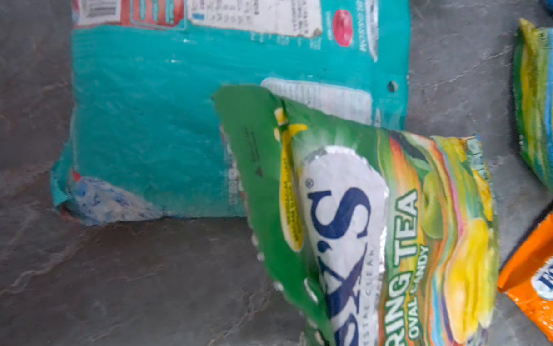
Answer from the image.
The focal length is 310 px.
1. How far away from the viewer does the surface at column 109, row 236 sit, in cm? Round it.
approximately 16cm
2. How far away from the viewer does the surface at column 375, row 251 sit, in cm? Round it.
approximately 9cm
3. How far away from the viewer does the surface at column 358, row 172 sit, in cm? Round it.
approximately 9cm
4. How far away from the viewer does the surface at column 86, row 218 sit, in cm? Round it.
approximately 14cm
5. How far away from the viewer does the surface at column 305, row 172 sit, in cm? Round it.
approximately 8cm
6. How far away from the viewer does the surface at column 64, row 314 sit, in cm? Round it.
approximately 15cm
